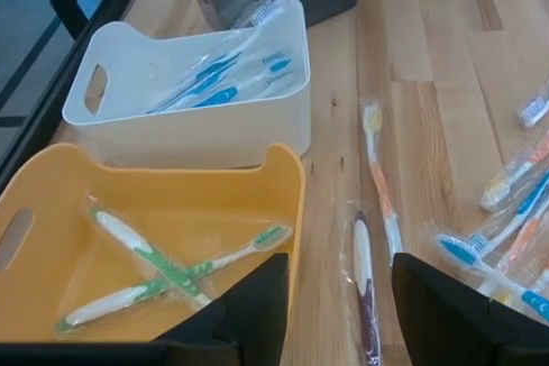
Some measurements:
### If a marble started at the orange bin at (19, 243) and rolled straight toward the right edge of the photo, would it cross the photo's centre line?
yes

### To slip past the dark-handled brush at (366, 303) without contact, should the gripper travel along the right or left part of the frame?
left

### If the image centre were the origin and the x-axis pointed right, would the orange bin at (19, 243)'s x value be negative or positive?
negative

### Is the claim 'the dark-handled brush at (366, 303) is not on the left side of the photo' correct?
yes

